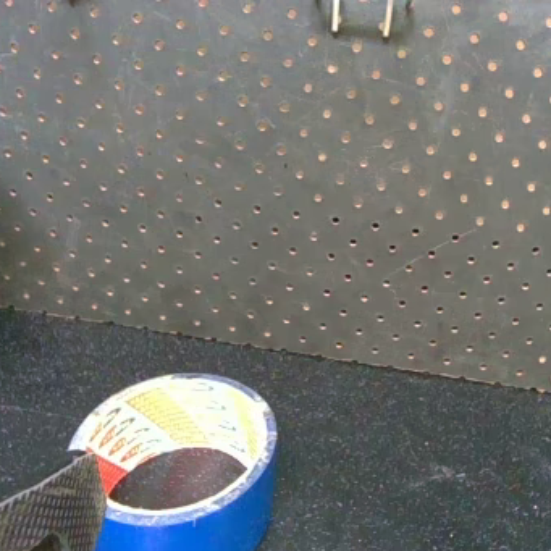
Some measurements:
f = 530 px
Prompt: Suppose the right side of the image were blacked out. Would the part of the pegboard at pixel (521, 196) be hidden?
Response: yes

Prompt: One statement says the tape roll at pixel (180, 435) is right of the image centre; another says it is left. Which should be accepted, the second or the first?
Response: the second

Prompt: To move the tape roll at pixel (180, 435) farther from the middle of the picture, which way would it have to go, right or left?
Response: left

